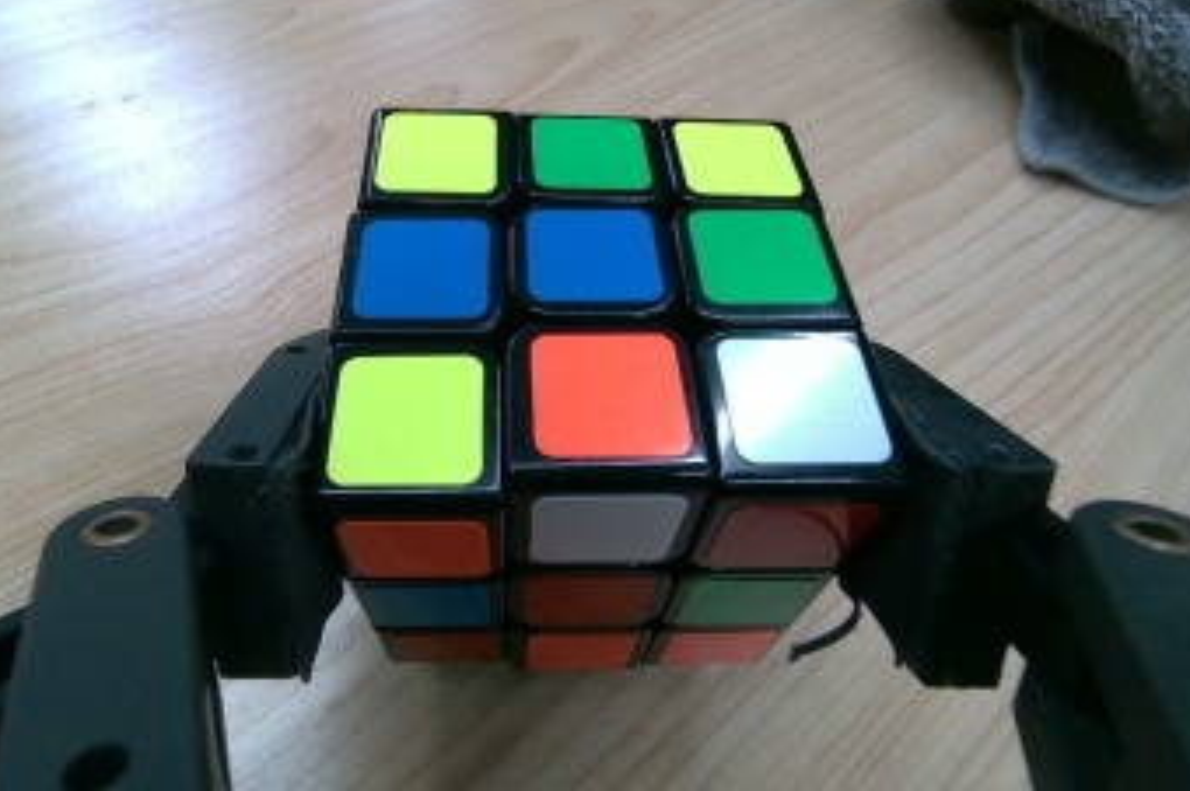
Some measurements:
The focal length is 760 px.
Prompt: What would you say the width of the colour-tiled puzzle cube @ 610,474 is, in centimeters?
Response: Around 5.3 cm across.

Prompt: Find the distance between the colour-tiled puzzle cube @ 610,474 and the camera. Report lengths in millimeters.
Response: Estimated at 68 mm.

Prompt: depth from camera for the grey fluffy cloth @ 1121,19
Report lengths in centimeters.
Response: The depth is 21.0 cm.

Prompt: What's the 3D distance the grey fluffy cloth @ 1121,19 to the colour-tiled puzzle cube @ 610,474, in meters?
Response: Just about 0.242 m.

